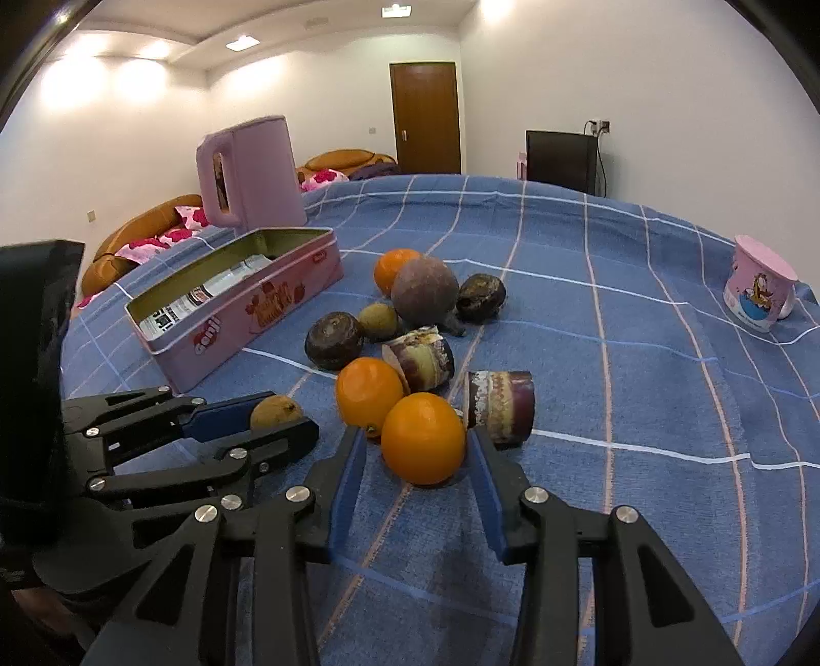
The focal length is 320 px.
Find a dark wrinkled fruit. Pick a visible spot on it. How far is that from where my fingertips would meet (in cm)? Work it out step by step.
Where the fingertips would meet: pixel (415, 439), depth ≈ 12.9 cm
Dark wrinkled fruit: pixel (334, 340), depth ≈ 18.5 cm
Forward = object depth - fingertip depth = 18.5 - 12.9 = 5.6 cm
Right of the fingertips ≈ -4.8 cm
Down from the fingertips ≈ -4.3 cm
Straight-line distance = √(forward² + right² + down²) = √(5.6² + (-4.8)² + (-4.3)²) = 8.5 cm
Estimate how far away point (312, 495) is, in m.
0.07
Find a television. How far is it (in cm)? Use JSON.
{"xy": [559, 158], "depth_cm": 141.7}
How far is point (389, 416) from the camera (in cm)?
12.9
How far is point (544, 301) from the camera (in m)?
0.24
